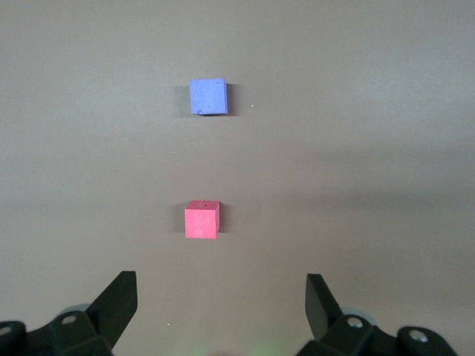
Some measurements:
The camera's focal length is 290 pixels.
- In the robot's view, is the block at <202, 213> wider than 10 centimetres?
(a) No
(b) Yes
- (a) No
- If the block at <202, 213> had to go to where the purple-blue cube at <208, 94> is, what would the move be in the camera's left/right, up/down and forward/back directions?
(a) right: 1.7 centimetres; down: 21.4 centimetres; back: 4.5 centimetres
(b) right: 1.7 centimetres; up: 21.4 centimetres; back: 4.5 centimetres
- (b) right: 1.7 centimetres; up: 21.4 centimetres; back: 4.5 centimetres
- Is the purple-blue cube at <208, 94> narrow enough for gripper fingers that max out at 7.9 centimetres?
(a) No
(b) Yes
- (b) Yes
